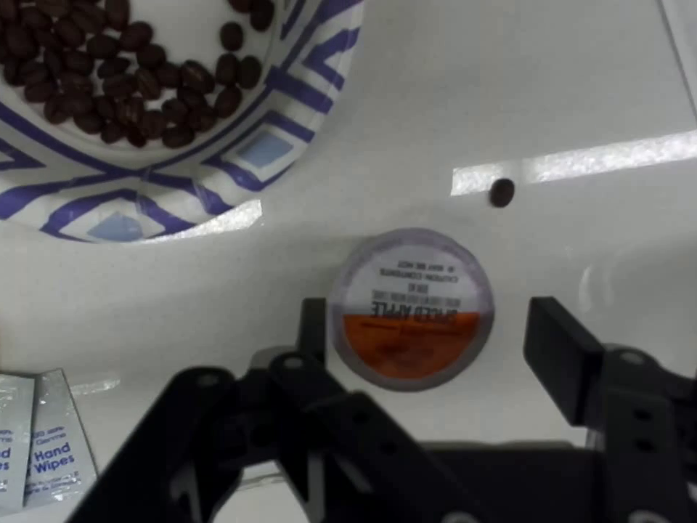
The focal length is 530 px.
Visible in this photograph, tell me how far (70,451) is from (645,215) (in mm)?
238

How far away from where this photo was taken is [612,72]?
19.5 centimetres

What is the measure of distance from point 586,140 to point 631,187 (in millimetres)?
26

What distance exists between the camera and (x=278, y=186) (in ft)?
0.629

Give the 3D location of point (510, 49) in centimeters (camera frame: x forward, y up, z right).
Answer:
(19.0, 7.5, 5.7)

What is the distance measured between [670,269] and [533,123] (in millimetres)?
80

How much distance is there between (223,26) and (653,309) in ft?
0.634

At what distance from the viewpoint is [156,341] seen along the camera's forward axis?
0.198m

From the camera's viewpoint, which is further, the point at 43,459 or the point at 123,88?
the point at 43,459

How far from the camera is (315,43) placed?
0.153 meters

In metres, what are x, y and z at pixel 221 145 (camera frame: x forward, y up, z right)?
(0.170, 0.037, -0.041)

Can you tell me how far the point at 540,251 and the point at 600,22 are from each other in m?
0.083

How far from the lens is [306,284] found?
199 mm

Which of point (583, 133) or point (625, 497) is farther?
point (583, 133)

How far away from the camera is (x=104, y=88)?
17.8cm

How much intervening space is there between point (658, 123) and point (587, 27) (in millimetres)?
44

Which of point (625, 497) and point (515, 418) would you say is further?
point (515, 418)

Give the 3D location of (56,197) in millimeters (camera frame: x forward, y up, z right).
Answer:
(154, 19, -86)

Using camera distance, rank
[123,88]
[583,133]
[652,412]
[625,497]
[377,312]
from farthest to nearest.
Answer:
1. [583,133]
2. [123,88]
3. [377,312]
4. [652,412]
5. [625,497]

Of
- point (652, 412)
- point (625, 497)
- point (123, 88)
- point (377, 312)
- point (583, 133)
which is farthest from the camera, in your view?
point (583, 133)

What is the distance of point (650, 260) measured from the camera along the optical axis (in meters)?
0.210

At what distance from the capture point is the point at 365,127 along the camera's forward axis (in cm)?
19.1

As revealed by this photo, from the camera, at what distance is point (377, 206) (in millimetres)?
196
